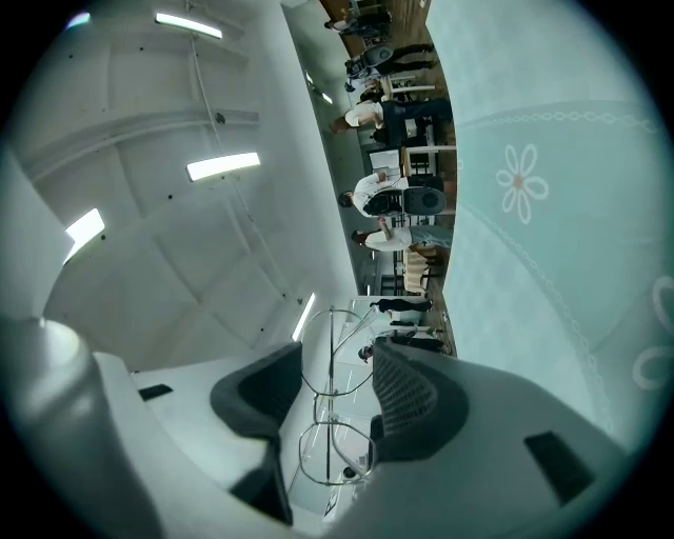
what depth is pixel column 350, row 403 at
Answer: 264.3cm
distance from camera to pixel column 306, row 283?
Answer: 483.4cm
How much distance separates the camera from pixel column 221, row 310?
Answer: 233.6cm
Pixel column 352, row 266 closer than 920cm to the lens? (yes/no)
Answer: yes
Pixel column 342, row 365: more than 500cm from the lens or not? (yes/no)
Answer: no
